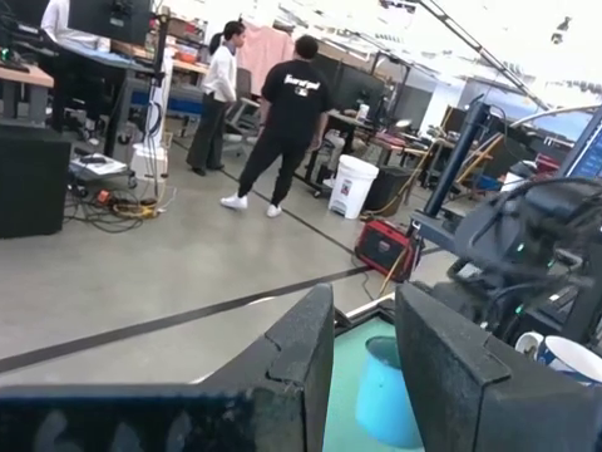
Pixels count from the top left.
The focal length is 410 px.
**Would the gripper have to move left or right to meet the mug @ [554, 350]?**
Right.

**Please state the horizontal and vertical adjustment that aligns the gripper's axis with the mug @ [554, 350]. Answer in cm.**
Right: 25 centimeters, down: 23 centimeters.

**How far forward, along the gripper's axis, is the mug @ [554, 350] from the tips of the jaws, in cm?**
About 29 centimeters.

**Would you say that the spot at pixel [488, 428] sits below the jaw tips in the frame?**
Yes.

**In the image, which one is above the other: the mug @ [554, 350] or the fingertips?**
The fingertips.

